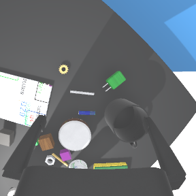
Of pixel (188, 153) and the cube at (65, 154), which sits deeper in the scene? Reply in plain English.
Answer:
Of the pair pixel (188, 153) and the cube at (65, 154), the one farther out is pixel (188, 153).
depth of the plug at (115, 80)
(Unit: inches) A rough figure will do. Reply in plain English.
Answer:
From where the picture was taken, the plug at (115, 80) is about 16in away.
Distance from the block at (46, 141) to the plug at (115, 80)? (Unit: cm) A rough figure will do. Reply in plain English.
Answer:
The estimated distance from the block at (46, 141) to the plug at (115, 80) is 24cm.
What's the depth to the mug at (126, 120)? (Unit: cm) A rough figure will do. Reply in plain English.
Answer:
The estimated depth of the mug at (126, 120) from the camera is 46cm.
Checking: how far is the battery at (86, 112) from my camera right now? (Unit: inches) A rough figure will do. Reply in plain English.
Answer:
From the viewpoint of this photo, the battery at (86, 112) is 17in away.
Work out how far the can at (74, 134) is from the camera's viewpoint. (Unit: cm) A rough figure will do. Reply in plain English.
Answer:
From where the picture was taken, the can at (74, 134) is about 41cm away.
